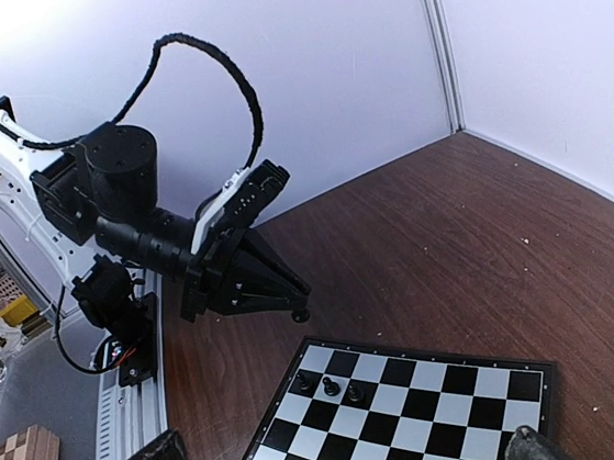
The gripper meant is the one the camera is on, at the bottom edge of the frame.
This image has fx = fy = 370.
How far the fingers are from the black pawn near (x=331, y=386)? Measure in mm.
277
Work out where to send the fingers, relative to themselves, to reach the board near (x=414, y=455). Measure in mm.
right by 61; down by 187; forward by 134
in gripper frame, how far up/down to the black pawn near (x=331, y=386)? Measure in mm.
down by 176
